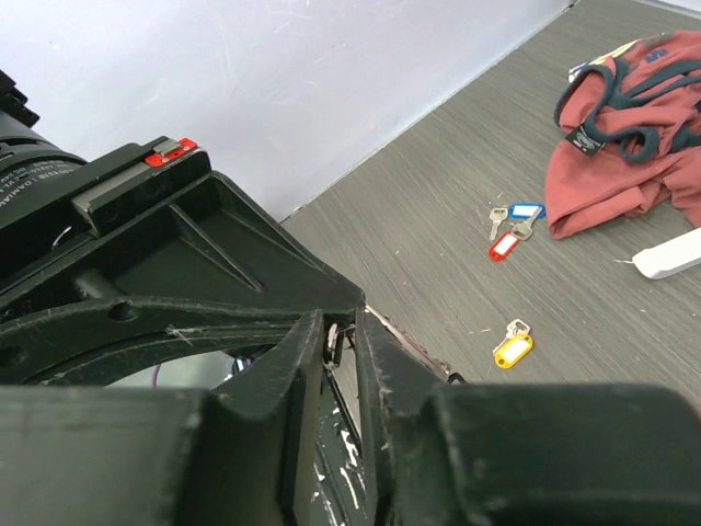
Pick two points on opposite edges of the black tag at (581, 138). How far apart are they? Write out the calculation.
True size ≈ 3.8 cm
Edge pixels: (572, 130), (596, 152)
Size in the image = sqrt((596 - 572)^2 + (152 - 130)^2) = 33 px
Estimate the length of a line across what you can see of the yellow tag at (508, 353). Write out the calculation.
True size ≈ 5.0 cm
Edge pixels: (497, 364), (530, 335)
Size in the image = sqrt((530 - 497)^2 + (364 - 335)^2) = 44 px
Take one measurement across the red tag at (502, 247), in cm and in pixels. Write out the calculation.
True size ≈ 4.1 cm
Edge pixels: (492, 259), (513, 236)
Size in the image = sqrt((513 - 492)^2 + (259 - 236)^2) = 31 px
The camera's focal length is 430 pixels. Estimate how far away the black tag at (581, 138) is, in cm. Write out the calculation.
Distance from the camera = focal length * true size / size in the image = 430 * 3.8 / 33 = 49.5 cm
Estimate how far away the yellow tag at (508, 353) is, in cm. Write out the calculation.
Distance from the camera = focal length * true size / size in the image = 430 * 5.0 / 44 = 48.9 cm
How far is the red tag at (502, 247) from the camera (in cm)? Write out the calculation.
Distance from the camera = focal length * true size / size in the image = 430 * 4.1 / 31 = 56.9 cm
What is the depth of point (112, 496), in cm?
3.0
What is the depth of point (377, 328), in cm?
12.2
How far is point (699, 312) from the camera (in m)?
0.42
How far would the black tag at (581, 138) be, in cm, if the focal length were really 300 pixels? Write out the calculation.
Distance from the camera = focal length * true size / size in the image = 300 * 3.8 / 33 = 34.5 cm
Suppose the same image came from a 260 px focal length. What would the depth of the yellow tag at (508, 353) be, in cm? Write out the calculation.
Distance from the camera = focal length * true size / size in the image = 260 * 5.0 / 44 = 29.5 cm
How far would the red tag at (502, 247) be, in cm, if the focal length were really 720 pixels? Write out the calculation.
Distance from the camera = focal length * true size / size in the image = 720 * 4.1 / 31 = 95.2 cm
